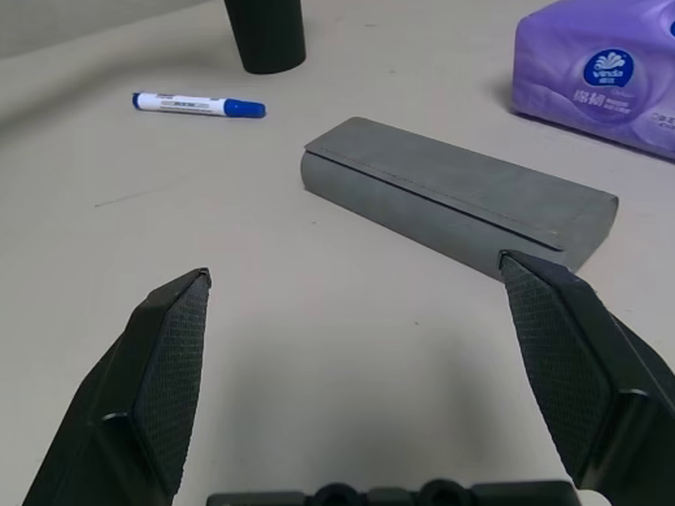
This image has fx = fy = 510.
Relative to the camera, is pixel <270, 109> nearer than pixel <478, 300>?
Answer:
No.
depth of pixel <499, 7> relative to pixel <615, 448>, how much more
Reply in plain English.
Answer:
Something like 0.448 m.
Pixel <552, 209>: more than 0.1 m from the lens or not?
Answer:
Yes.
depth from camera for pixel <525, 331>
Reply in plain English.
Answer:
About 0.118 m from the camera.
